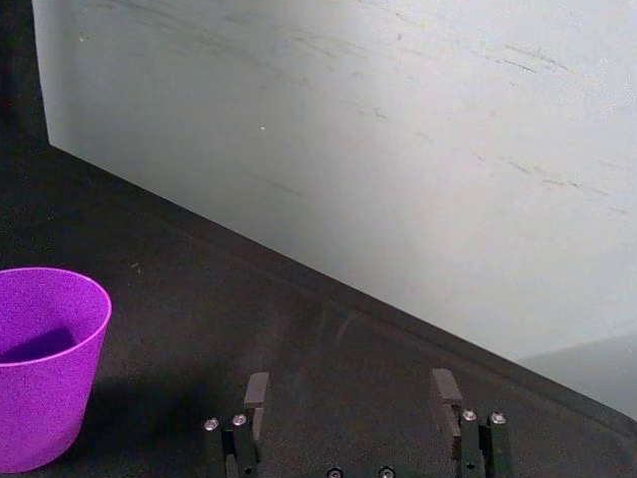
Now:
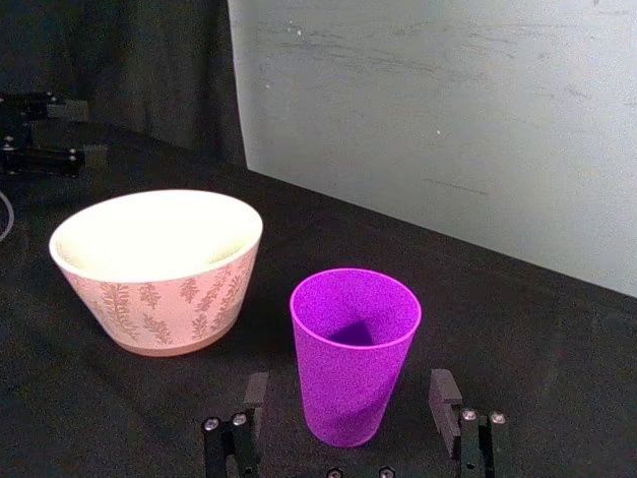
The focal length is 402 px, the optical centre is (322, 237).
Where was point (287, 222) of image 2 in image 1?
[51, 203]
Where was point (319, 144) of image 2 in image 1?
[139, 119]
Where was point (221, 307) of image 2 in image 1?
out of view
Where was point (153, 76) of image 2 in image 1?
out of view
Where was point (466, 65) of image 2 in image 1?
[292, 67]
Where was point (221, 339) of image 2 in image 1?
out of view
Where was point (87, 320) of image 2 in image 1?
out of view
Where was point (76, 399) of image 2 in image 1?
out of view
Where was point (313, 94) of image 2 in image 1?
[135, 61]
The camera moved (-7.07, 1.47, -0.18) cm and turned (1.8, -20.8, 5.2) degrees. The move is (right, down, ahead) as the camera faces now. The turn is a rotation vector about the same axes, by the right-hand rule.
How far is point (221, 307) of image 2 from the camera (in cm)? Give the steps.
In image 1: out of view, so can't triangulate
Depth ≈ 26.1 cm
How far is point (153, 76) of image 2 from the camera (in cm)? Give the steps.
In image 1: out of view, so can't triangulate
Depth ≈ 84.8 cm
